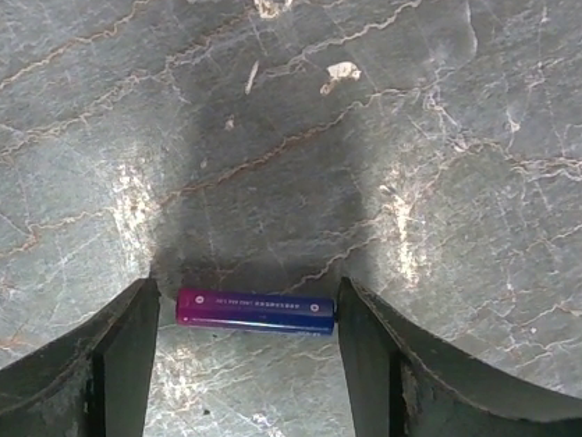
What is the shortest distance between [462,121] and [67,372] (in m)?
0.11

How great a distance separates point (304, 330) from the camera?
5.85 inches

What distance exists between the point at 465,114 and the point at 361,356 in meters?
0.07

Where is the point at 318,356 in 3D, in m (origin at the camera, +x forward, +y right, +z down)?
(0.158, 0.008, 0.040)

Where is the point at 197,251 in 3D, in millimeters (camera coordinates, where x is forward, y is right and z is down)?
(150, -26, 9)

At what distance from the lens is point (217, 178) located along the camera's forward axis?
146 millimetres

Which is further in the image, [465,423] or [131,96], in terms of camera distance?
[131,96]

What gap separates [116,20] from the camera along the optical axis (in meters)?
0.14

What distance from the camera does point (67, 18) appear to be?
0.445 ft

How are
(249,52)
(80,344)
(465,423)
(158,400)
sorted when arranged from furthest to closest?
(158,400), (249,52), (80,344), (465,423)

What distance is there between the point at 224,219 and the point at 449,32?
0.07 meters

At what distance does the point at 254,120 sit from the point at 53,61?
5.4 cm

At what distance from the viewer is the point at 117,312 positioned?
117mm

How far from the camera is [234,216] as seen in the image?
0.487 feet

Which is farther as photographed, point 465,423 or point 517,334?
point 517,334

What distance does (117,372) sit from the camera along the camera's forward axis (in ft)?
0.34

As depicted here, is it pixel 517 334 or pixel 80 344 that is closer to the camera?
pixel 80 344

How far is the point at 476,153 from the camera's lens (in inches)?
5.76

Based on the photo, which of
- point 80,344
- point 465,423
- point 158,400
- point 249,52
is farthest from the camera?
point 158,400

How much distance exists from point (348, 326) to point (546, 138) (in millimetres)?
71

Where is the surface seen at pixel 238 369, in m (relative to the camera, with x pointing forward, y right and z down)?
(0.158, -0.015, 0.044)

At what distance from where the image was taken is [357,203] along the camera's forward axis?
0.15 metres
